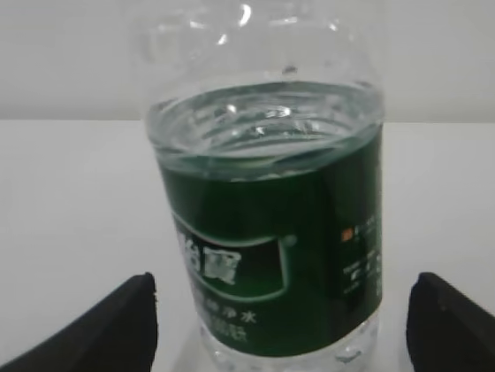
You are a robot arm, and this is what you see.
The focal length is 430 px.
In the gripper's frame of reference, is the bottle at column 270, row 240 up or down from the jaws' axis, and how much? I need it in centimeters.
Answer: Up: 2.3 centimetres.
For this image, determine the depth of the bottle at column 270, row 240. I need it in centimeters.
Answer: 9.9 centimetres.
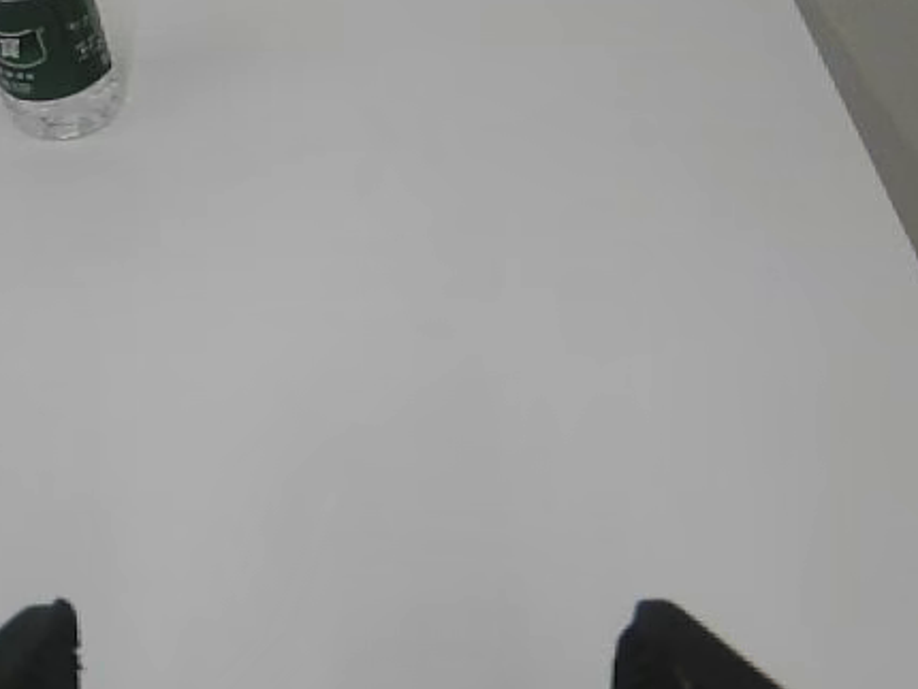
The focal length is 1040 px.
In the gripper's frame of reference, is the bottle up or down from the jaws' axis, and how much? I need it in centimeters.
Answer: Up: 2.9 centimetres.
For this image, determine the depth of the bottle. I need it in centimeters.
Answer: 49.6 centimetres.
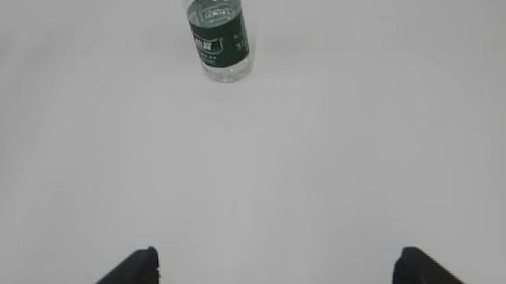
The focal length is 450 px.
In the gripper's frame of reference, is the bottle up or down from the jaws' axis, and how much? I need it in centimeters.
Answer: Up: 1.1 centimetres.
For this image, determine the depth of the bottle. I need it in centimeters.
Answer: 46.4 centimetres.
